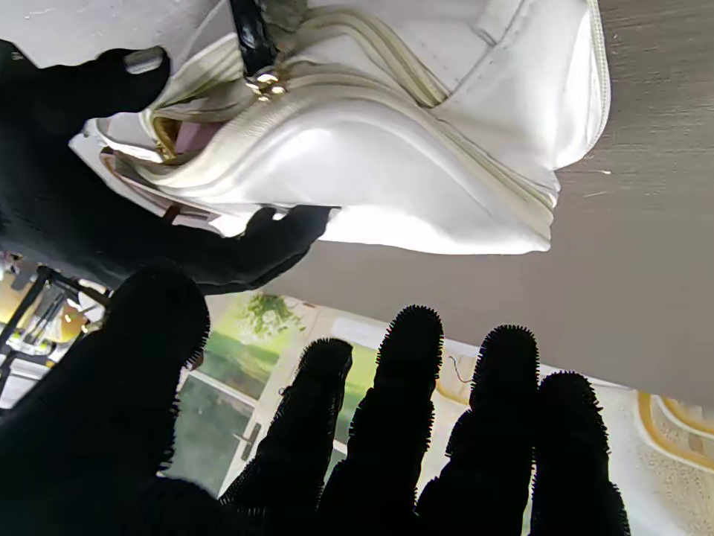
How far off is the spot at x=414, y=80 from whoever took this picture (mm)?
151 mm
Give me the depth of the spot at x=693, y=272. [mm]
259 mm
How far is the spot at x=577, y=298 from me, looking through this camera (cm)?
35.4 cm
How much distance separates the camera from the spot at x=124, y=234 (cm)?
16.0 cm
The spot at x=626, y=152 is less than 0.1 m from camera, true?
No
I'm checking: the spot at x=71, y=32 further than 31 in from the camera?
No
